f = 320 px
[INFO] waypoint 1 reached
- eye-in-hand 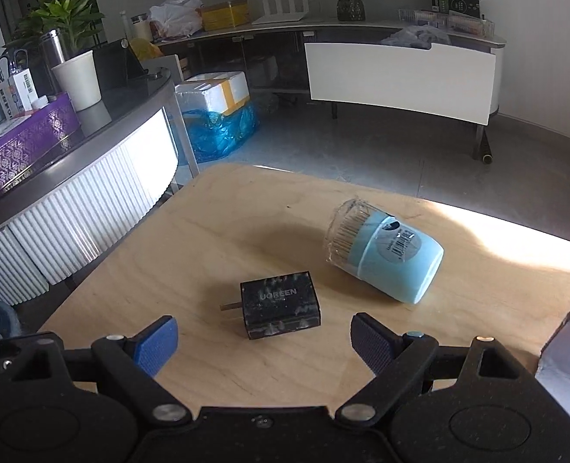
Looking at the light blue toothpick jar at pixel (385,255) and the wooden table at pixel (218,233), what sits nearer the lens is the light blue toothpick jar.
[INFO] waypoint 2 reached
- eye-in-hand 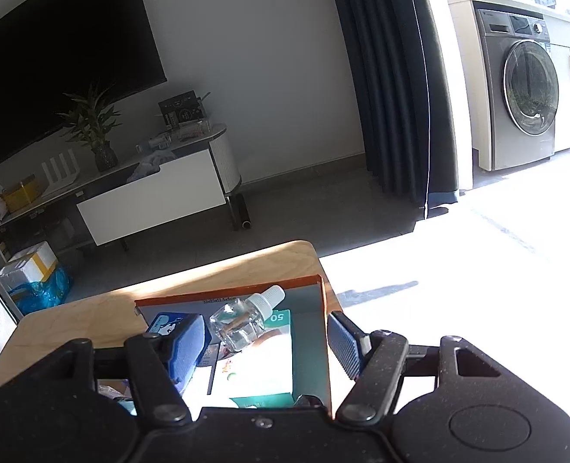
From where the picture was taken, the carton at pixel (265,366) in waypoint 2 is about 0.251 metres away.
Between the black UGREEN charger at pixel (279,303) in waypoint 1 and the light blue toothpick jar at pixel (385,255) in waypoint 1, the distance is 0.065 metres.
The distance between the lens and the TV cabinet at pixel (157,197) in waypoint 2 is 1.129 metres.
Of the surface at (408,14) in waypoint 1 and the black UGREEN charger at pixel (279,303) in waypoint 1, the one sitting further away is the surface at (408,14) in waypoint 1.
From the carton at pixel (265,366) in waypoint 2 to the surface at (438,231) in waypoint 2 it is 0.971 metres.
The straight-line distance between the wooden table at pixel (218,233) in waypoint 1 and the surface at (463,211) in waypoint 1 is 0.207 metres.
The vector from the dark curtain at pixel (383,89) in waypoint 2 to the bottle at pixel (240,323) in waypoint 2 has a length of 1.129 metres.
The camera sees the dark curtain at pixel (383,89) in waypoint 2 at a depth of 1.115 metres.
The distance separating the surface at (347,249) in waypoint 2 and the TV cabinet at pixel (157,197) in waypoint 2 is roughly 0.706 metres.
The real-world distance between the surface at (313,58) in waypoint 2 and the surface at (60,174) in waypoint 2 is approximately 1.375 metres.
